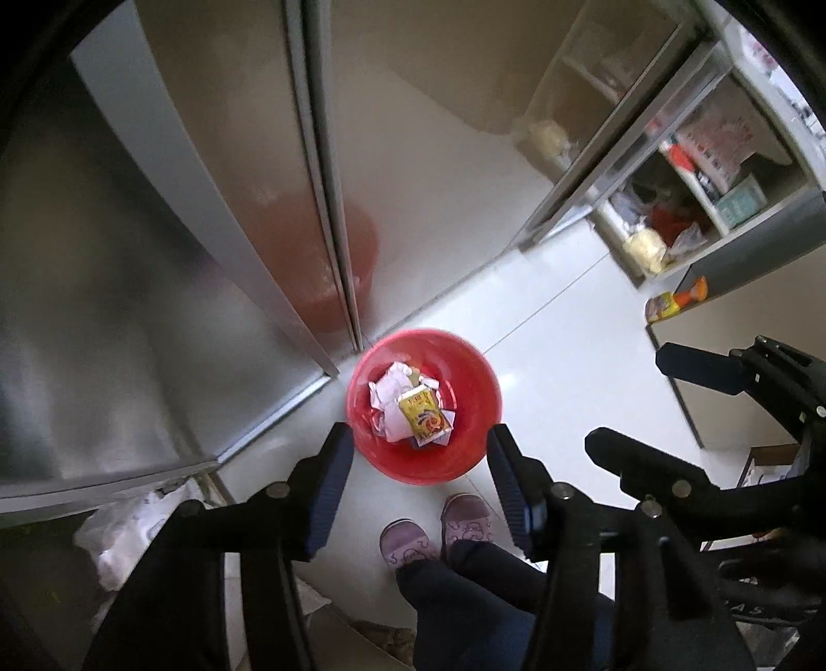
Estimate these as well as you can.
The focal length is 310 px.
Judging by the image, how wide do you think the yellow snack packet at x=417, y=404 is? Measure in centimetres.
6 centimeters.
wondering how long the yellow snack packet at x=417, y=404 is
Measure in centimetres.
9 centimeters.
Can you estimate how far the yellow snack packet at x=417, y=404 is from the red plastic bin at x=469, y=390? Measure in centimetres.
9 centimeters.
